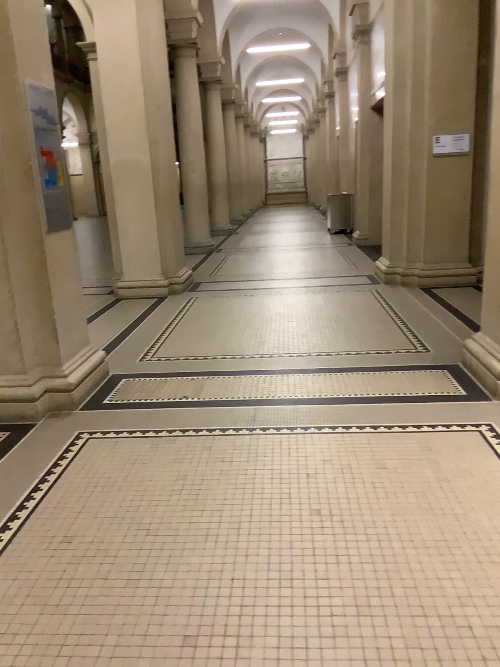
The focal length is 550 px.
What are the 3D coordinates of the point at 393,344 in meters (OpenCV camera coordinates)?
(1.21, 0.15, 4.64)

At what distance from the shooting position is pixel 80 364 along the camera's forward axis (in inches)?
157

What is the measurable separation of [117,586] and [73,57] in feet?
11.5

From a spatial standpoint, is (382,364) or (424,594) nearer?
(424,594)

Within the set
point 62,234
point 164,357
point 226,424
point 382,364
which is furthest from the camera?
point 164,357

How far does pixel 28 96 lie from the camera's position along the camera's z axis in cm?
349

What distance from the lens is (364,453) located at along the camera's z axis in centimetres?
290

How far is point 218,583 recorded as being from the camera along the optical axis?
2008mm

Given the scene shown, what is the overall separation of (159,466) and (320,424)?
0.99m

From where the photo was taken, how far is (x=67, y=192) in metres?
3.91

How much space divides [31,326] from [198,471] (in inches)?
62.3

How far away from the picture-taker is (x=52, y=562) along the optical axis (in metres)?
2.17

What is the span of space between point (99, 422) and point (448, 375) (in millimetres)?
2410

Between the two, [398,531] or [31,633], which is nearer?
[31,633]

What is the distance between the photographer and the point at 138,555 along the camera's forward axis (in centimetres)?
219

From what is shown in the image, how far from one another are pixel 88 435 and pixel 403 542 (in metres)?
1.93

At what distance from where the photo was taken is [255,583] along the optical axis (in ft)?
6.54

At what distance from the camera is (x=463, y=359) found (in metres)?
4.11

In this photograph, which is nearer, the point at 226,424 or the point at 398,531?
the point at 398,531

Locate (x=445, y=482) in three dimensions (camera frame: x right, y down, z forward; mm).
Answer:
(918, 728, 2578)

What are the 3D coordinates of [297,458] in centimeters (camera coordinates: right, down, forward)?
(25, 69, 290)

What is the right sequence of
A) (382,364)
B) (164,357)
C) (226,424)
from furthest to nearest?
(164,357) → (382,364) → (226,424)

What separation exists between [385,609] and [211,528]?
2.61ft
